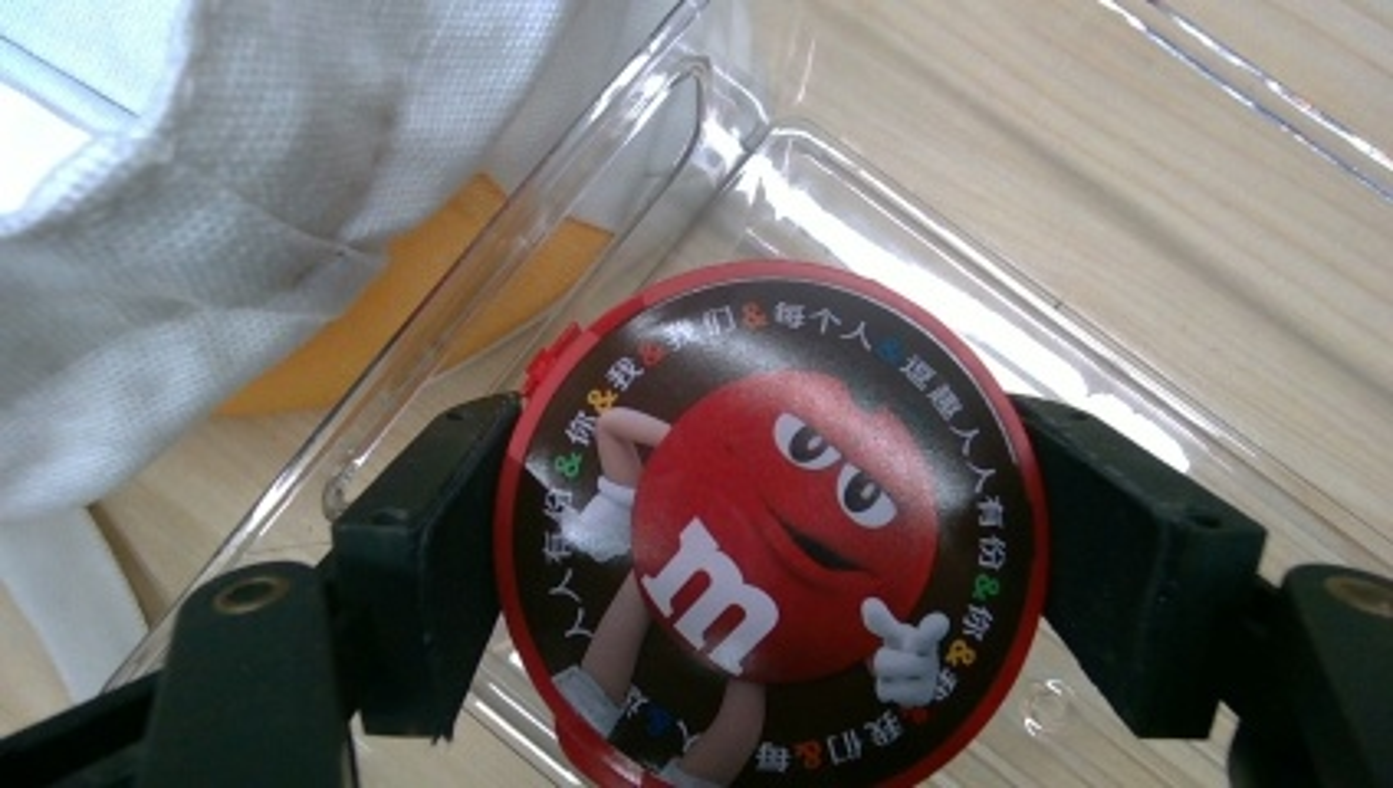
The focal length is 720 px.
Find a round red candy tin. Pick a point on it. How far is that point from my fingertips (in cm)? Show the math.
Where the fingertips would meet: pixel (751, 435), depth ~ 11.2 cm
Round red candy tin: pixel (770, 503), depth ~ 7.0 cm
Forward = object depth - fingertip depth = 7.0 - 11.2 = -4.2 cm
Right of the fingertips ~ -0.1 cm
Down from the fingertips ~ 0.4 cm
Straight-line distance = sqrt(forward**2 + right**2 + down**2) = sqrt((-4.2)**2 + (-0.1)**2 + 0.4**2) = 4.2 cm
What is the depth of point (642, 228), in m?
0.168
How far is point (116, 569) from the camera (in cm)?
15.8
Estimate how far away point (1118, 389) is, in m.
0.166
